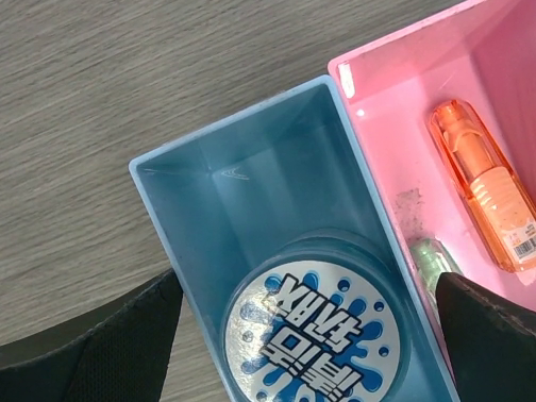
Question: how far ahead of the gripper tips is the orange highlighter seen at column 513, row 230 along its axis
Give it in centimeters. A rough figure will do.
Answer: Approximately 4 centimeters

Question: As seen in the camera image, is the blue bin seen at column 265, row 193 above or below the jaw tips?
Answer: Above

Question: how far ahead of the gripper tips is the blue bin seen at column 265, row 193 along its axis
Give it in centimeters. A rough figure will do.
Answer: Approximately 6 centimeters

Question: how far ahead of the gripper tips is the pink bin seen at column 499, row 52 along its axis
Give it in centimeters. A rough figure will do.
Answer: Approximately 9 centimeters

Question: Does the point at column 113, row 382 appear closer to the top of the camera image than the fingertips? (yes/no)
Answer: No

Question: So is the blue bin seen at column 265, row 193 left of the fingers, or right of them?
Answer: Left

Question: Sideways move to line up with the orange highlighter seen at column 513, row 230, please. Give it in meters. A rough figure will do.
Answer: Right: 0.09 meters

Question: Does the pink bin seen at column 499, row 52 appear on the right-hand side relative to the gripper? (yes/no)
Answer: Yes

